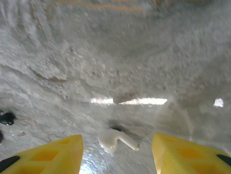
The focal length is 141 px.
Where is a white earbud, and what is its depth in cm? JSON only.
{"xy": [116, 139], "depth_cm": 11.2}
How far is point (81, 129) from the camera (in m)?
0.135
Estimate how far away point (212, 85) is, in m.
0.076
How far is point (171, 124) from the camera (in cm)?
9.6
